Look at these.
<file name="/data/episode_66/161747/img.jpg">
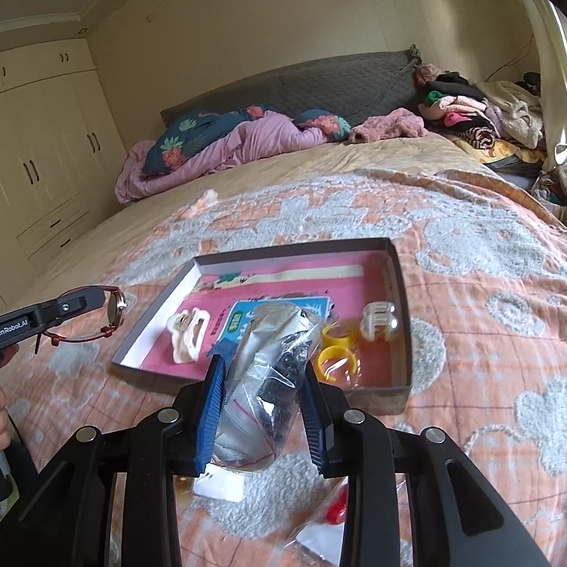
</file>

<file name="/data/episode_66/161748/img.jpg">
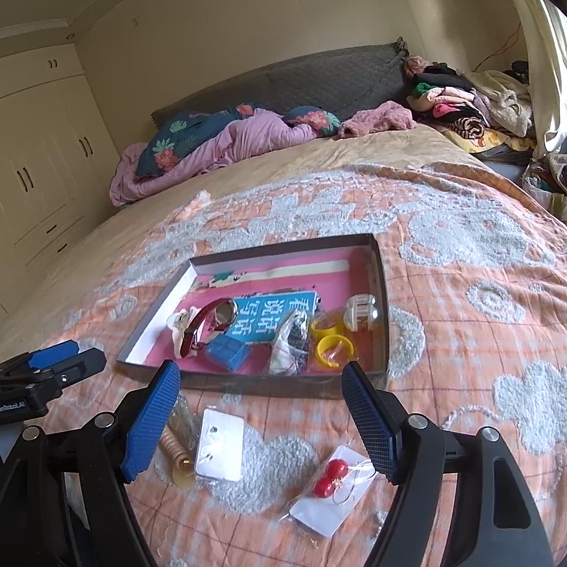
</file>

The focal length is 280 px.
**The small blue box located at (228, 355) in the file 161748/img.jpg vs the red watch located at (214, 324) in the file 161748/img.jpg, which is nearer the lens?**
The small blue box

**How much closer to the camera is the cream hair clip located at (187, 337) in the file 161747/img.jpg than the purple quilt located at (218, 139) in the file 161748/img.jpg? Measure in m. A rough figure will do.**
1.10 m

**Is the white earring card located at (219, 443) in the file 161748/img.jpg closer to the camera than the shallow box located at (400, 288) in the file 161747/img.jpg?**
Yes

